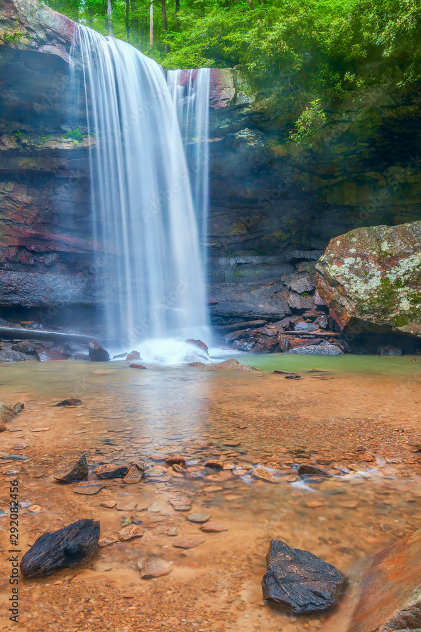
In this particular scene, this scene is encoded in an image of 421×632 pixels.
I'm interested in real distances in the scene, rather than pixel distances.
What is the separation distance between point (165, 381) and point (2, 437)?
10.0ft

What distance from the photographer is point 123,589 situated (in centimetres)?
134

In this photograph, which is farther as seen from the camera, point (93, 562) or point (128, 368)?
point (128, 368)

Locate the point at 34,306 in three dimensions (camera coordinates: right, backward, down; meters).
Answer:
(-6.05, -12.01, -0.31)

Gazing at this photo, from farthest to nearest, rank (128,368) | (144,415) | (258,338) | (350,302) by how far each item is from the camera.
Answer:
(258,338) → (350,302) → (128,368) → (144,415)

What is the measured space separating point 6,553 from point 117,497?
2.01ft

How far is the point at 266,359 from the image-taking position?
8.87m

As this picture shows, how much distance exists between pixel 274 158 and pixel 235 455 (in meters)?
12.1

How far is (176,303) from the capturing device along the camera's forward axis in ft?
44.5

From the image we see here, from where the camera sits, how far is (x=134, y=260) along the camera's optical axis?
1345 cm

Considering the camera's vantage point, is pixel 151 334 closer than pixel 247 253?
Yes

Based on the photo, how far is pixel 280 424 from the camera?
11.1ft

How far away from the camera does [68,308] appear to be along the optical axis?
12797mm

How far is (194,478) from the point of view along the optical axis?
227cm

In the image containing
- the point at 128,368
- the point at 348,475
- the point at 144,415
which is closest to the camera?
the point at 348,475

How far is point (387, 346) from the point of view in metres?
9.91

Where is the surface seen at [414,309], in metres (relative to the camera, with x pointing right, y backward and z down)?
(5.43, -9.31, -0.18)

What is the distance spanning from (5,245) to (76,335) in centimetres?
417

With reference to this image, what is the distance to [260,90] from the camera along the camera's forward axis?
10.9 meters

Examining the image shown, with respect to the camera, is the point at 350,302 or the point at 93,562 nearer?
the point at 93,562

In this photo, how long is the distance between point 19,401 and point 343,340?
8.87 metres

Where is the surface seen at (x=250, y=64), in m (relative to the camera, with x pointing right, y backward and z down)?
(1.23, -10.82, -7.78)

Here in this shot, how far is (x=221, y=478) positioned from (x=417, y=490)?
1182mm
